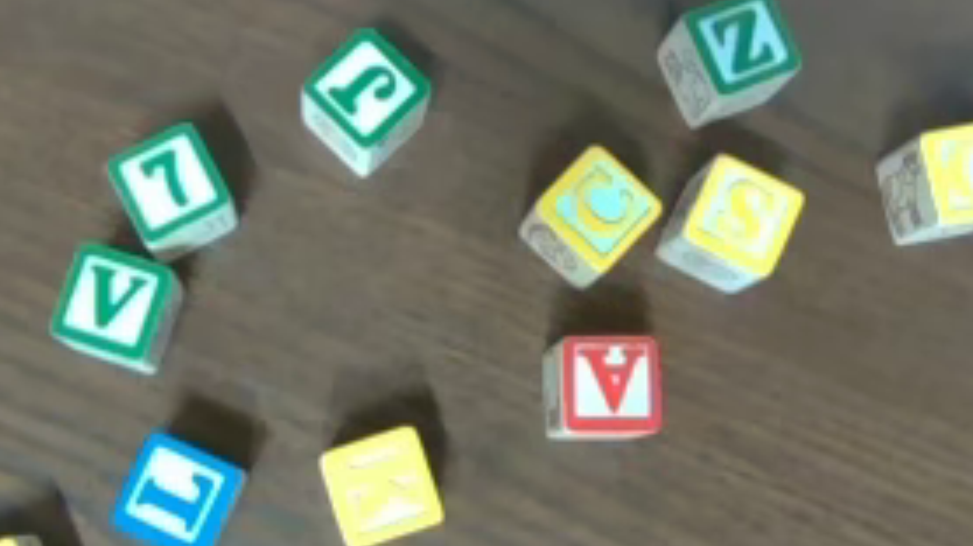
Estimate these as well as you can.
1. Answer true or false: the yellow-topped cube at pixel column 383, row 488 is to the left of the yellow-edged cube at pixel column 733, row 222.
True.
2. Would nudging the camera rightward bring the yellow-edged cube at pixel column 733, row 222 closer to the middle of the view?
Yes.
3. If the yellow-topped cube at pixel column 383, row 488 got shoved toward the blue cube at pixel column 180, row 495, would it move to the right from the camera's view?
No.
